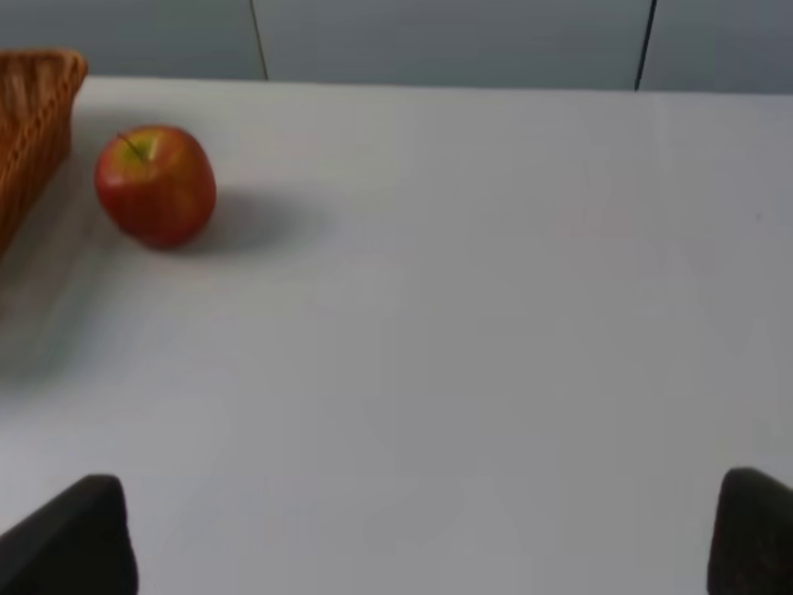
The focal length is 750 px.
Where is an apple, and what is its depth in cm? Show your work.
Location: (155, 186)
Edge pixels: (135, 129), (177, 246)
Apparent span = √((177 − 135)² + (246 − 129)²) = 124 px
Physical span ≈ 8.3 cm
Distance = focal length × physical span ÷ apparent span = 750 × 8.3 ÷ 124 = 50.2 cm
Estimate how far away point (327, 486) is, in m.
0.415
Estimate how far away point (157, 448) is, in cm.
43.4
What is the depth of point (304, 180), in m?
0.585
